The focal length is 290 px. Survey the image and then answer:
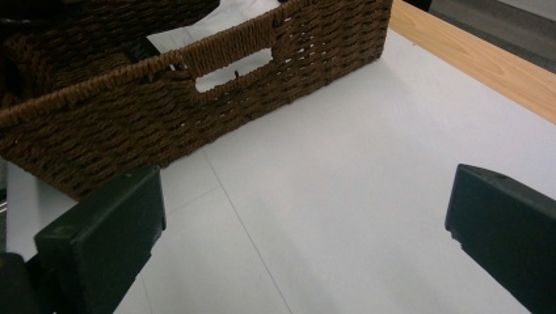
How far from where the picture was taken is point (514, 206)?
0.069 meters

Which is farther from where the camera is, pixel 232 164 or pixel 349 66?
pixel 349 66

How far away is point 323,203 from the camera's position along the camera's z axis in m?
0.252

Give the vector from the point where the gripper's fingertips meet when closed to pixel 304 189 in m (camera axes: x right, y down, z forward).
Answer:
(0.016, 0.023, 0.150)

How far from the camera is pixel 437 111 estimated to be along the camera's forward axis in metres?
0.299

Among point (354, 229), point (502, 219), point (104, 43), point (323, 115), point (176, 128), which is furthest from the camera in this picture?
point (104, 43)

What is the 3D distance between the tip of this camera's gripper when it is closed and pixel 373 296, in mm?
143

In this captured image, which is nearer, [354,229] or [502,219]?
[502,219]

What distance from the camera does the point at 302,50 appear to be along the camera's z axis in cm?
28.7

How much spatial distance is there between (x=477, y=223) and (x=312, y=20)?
0.231 metres

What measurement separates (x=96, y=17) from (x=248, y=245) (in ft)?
1.245

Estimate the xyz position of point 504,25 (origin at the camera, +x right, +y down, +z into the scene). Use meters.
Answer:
(1.105, -0.641, 1.380)

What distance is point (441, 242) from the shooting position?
0.715ft

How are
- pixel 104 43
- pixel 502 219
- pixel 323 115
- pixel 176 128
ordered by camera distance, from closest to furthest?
1. pixel 502 219
2. pixel 176 128
3. pixel 323 115
4. pixel 104 43

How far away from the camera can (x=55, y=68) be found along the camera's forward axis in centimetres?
40.3

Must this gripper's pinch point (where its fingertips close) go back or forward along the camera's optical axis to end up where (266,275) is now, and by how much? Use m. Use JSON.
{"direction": "forward", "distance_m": 0.110}

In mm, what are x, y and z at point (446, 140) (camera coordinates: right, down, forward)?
(165, -16, 276)

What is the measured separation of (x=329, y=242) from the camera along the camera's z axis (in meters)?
0.232

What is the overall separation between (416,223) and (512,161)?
113mm

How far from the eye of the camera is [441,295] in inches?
7.73

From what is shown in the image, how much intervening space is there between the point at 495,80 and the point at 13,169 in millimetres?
568

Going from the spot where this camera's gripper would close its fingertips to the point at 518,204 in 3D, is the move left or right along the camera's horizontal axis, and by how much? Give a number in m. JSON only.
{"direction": "right", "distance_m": 0.049}

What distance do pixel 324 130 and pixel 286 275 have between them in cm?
15.0

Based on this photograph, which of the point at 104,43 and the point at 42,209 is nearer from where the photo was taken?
the point at 42,209

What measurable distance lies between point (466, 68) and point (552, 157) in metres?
0.156

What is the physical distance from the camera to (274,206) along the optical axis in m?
0.256

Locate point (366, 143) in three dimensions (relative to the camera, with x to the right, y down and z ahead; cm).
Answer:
(8.9, -1.3, 28.5)
